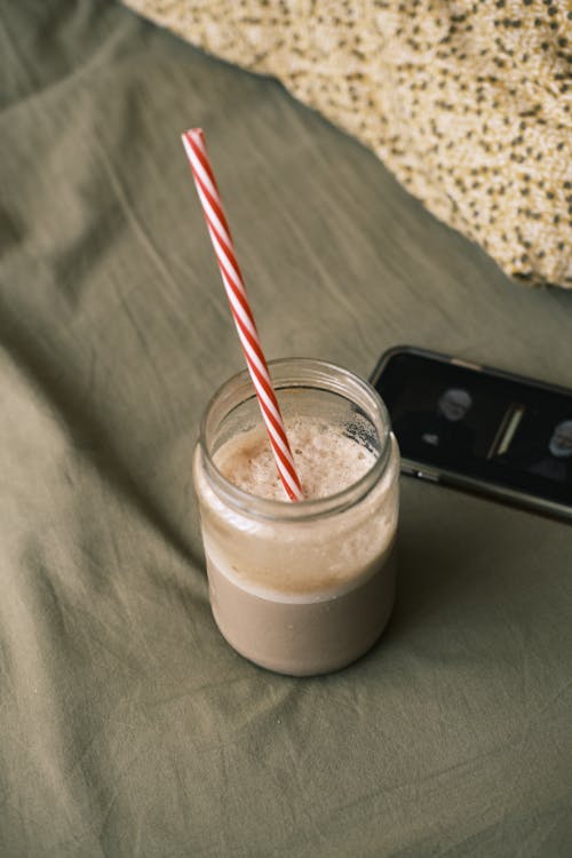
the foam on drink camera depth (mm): 576
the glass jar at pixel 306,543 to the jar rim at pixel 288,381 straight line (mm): 86
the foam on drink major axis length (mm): 65
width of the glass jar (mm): 75
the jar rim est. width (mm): 72
